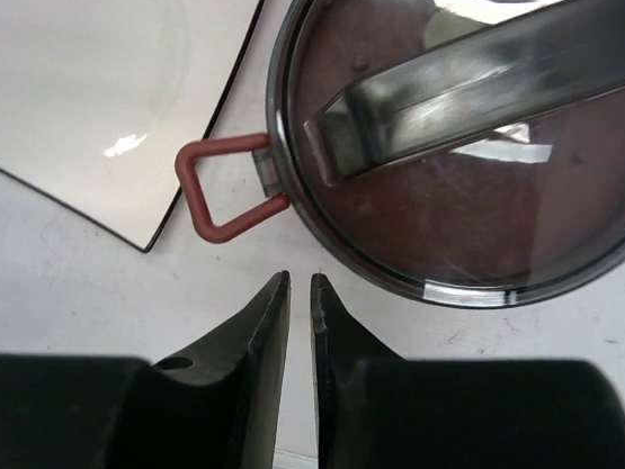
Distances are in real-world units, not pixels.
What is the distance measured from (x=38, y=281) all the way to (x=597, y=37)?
37.8 centimetres

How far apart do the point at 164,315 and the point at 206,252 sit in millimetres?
59

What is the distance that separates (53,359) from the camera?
0.034 m

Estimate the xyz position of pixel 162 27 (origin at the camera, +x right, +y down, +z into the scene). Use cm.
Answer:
(-10.4, -14.4, 30.6)

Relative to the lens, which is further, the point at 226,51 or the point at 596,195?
the point at 226,51

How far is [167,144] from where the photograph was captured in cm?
31.2

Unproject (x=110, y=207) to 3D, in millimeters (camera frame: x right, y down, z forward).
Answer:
(-147, -20, 322)

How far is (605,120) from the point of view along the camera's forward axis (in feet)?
0.454

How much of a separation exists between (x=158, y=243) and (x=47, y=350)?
0.429 ft

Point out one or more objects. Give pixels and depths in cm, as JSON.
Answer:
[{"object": "plate", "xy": [104, 82], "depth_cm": 31.6}]

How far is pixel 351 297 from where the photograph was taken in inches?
12.11

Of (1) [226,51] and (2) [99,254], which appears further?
(2) [99,254]

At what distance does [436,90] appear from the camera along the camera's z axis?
11.3 cm

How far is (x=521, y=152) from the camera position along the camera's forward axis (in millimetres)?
143

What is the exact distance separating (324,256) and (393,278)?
0.155 metres

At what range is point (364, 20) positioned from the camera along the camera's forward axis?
0.508 feet

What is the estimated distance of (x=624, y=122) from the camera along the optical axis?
0.452ft

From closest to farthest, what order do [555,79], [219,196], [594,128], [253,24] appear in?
[555,79], [594,128], [253,24], [219,196]
